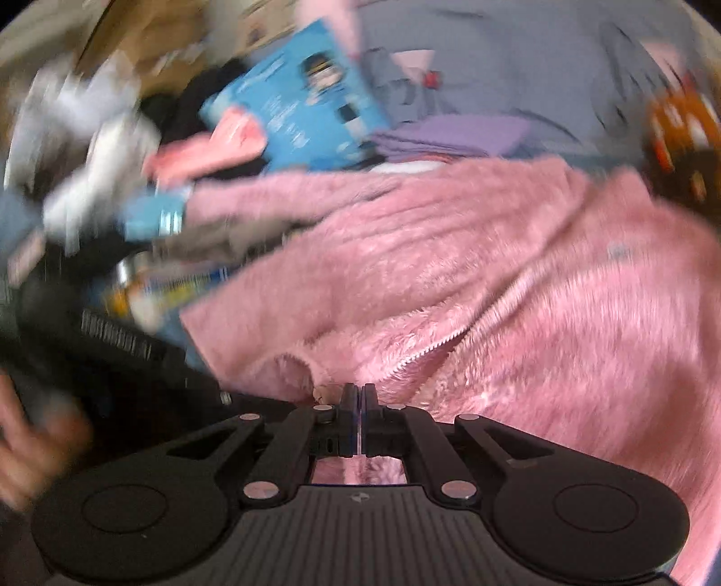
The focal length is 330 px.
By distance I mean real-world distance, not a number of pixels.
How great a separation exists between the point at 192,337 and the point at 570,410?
29.3 cm

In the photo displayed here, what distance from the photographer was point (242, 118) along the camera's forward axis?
635 mm

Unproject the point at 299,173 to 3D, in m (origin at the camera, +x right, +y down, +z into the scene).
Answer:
(-0.093, -0.214, 0.471)

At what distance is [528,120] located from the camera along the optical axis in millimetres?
536

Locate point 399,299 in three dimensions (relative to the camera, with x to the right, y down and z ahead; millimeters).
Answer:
(29, -11, 254)

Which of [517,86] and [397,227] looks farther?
[517,86]

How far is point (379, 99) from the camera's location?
2.333ft

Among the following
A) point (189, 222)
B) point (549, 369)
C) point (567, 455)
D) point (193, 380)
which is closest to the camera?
point (567, 455)

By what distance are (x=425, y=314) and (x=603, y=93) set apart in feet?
2.086

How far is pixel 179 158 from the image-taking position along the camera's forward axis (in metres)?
0.586

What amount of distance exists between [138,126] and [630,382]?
1.129 metres

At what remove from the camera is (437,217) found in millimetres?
340

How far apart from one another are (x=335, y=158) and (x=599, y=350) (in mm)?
672

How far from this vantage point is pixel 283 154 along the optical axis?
0.673m

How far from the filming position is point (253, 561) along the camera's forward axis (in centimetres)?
3.5

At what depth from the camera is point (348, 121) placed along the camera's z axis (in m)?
0.656

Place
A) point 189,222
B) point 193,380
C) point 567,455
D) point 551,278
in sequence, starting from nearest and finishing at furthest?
point 567,455 → point 193,380 → point 551,278 → point 189,222

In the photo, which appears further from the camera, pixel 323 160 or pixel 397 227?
pixel 323 160

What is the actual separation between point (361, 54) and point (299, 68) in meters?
0.183

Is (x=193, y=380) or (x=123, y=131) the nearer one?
(x=193, y=380)

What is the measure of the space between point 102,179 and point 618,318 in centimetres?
92.7

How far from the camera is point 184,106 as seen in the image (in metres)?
0.712

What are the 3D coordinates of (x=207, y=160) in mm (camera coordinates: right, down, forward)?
(-330, -330, 606)
